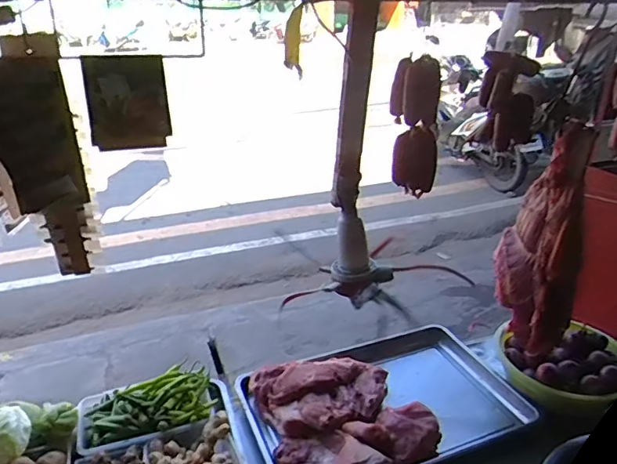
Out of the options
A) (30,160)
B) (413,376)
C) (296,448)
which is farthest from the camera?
(413,376)

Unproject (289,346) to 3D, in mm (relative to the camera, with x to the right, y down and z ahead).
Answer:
(-99, 589, 2654)

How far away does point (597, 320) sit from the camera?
1263 millimetres

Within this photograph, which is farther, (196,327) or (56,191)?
(196,327)

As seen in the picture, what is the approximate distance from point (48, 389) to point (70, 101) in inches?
83.93

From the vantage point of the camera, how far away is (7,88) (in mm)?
580

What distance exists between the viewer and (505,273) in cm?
110.2

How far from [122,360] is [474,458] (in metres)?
2.007

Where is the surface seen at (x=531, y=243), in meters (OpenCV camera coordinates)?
(0.466, 0.024, 1.075)

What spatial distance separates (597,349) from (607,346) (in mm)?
28

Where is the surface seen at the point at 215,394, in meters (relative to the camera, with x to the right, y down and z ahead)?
(-0.198, 0.346, 1.093)

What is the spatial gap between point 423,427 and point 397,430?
0.052 meters

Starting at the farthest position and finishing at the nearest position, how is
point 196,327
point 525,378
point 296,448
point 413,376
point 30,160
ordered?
point 196,327 → point 413,376 → point 525,378 → point 296,448 → point 30,160

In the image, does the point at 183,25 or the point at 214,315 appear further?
the point at 214,315

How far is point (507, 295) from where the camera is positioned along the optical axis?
3.586 feet

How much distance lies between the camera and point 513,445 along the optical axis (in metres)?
1.024

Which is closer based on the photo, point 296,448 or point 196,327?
point 296,448

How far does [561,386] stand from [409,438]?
0.348m

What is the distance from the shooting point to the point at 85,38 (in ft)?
2.080

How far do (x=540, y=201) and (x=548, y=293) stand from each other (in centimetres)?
19.2

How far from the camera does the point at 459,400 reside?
1197 millimetres

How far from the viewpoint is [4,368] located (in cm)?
240.0

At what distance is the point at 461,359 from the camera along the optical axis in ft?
4.301
